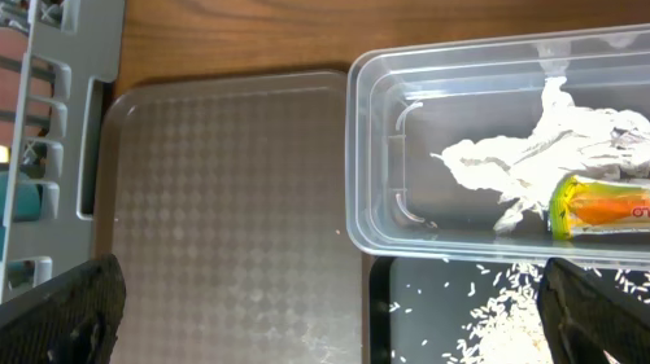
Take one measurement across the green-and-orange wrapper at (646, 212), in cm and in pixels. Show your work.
Real span ≈ 3.4 cm
Edges: (646, 180), (646, 231)
Span in pixels = 231 − 180 = 51 px
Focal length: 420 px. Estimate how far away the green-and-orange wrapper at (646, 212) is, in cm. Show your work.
Distance from the camera = focal length × real span ÷ span in pixels = 420 × 3.4 ÷ 51 = 28.0 cm
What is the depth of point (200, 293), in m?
0.405
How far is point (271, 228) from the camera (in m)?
0.391
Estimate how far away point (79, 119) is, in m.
0.432
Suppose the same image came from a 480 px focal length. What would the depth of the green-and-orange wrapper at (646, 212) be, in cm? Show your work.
Distance from the camera = focal length × real span ÷ span in pixels = 480 × 3.4 ÷ 51 = 32.0 cm
